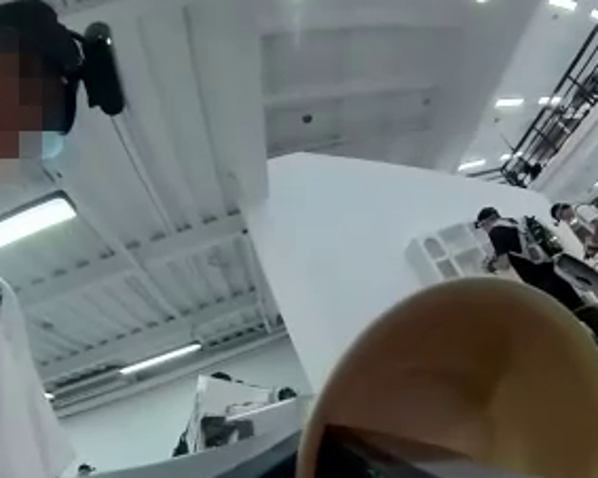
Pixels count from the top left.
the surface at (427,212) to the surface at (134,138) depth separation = 1.6 metres.
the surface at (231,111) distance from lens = 1.8 metres.
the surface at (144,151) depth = 2.1 metres.
